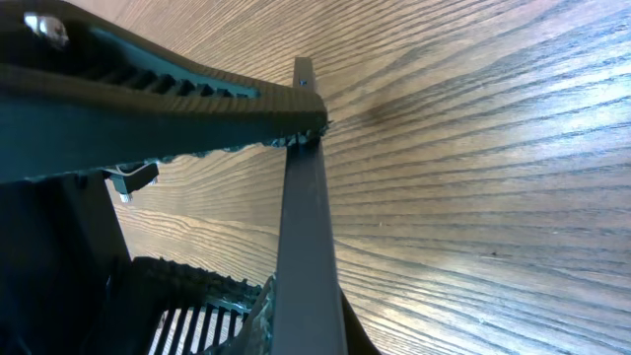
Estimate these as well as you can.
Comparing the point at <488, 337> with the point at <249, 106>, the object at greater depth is the point at <488, 337>.
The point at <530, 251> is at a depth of 0.151 m.
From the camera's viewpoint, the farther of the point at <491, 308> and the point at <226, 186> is the point at <226, 186>.
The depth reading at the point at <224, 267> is 0.360 m.
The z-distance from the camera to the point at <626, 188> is 0.127 m.
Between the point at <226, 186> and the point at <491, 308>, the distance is 0.267 m.
